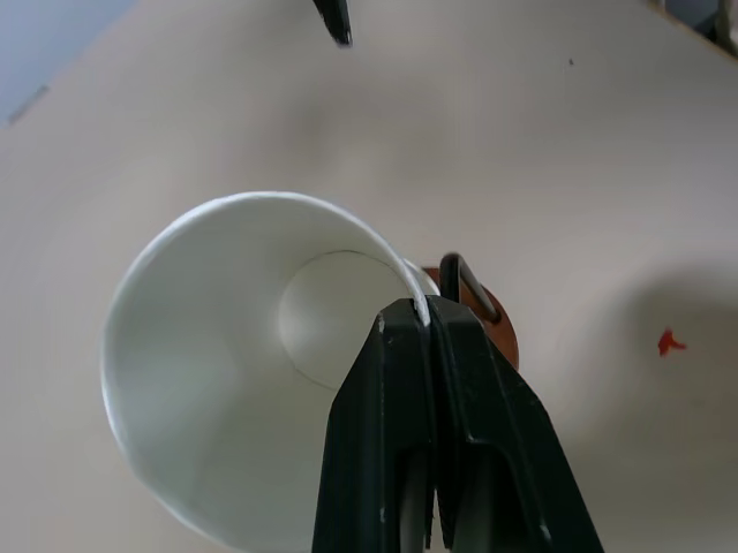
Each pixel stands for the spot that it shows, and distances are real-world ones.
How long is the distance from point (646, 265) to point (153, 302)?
239 mm

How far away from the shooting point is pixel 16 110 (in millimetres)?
502

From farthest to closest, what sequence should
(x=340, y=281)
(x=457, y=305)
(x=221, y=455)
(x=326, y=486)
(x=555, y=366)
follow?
(x=555, y=366) → (x=340, y=281) → (x=221, y=455) → (x=457, y=305) → (x=326, y=486)

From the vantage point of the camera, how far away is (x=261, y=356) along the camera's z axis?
0.15 meters

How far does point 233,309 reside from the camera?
0.14 meters

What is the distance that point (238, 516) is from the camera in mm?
96

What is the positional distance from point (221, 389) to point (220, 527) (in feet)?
0.14

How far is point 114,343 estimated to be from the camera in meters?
0.10

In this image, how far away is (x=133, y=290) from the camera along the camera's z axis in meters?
0.10

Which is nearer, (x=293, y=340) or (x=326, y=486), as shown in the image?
(x=326, y=486)

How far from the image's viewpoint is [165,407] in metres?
0.10

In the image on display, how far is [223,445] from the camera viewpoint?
11.4 centimetres

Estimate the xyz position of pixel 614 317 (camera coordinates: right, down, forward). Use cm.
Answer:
(12.9, 2.1, 23.8)

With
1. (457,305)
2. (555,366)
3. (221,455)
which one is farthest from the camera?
(555,366)

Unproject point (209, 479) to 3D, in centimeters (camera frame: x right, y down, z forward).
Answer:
(-3.6, 4.5, 10.2)

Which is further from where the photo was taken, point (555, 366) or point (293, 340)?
point (555, 366)

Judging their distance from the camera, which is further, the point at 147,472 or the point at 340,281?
the point at 340,281

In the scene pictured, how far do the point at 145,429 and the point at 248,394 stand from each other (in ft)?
0.14

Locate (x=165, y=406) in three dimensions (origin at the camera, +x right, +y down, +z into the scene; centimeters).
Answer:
(-4.7, 3.0, 10.5)

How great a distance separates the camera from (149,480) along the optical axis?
0.09 meters

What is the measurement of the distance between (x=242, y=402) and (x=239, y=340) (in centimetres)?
2.0

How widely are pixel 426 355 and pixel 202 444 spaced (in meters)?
0.07
